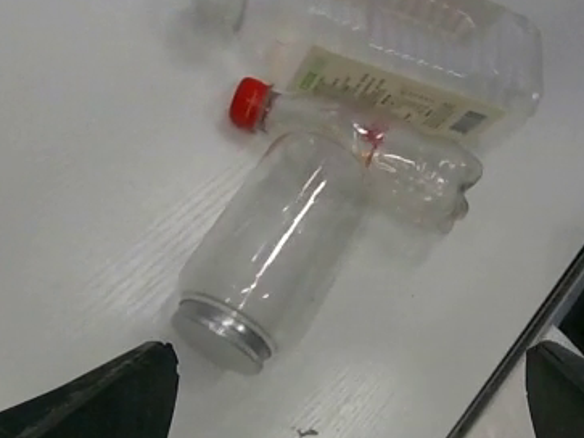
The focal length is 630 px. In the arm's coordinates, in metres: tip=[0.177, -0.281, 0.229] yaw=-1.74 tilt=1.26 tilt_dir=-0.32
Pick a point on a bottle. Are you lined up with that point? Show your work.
Bottle: pixel (330, 18)
Where the gripper would land if lowered vertically: (200, 436)
Offset right in the picture ≈ 0.042 m
Offset up in the picture ≈ 0.230 m
Picture right, in the arm's axes = (cos(yaw), sin(yaw)) = (cos(-1.74), sin(-1.74)) = (-0.168, -0.986)
Picture up, in the arm's axes = (-sin(yaw), cos(yaw)) = (0.986, -0.168)
Move = offset right × picture right + offset up × picture up = 0.042 × (-0.168, -0.986) + 0.230 × (0.986, -0.168) = (0.220, -0.080) m
Goal = tip + move = (0.177, -0.281) + (0.220, -0.080) = (0.397, -0.361) m
Length of the move = √(0.220² + (-0.080)²) = 0.234 m
Lined up (within 0.02 m)? 0.234 ≥ 0.02, so no
